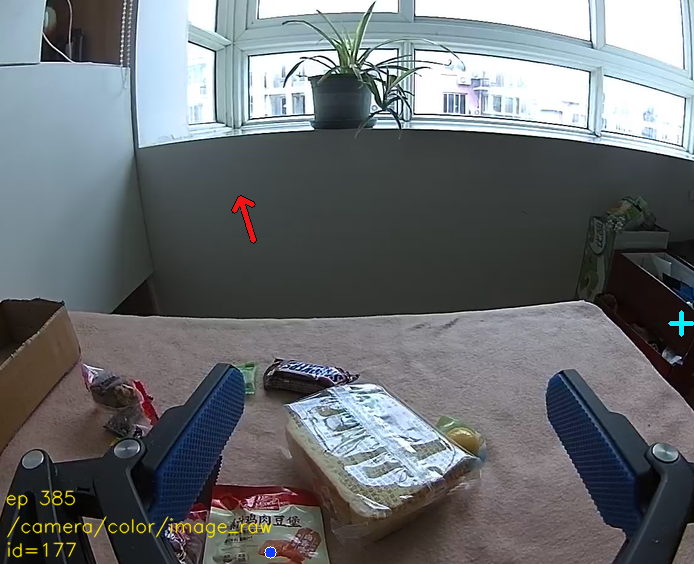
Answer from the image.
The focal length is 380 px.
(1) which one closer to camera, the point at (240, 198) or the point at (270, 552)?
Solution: point at (270, 552)
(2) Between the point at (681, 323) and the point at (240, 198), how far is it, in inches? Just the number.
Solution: 37.2
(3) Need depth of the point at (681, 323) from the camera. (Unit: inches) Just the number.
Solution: 19.2
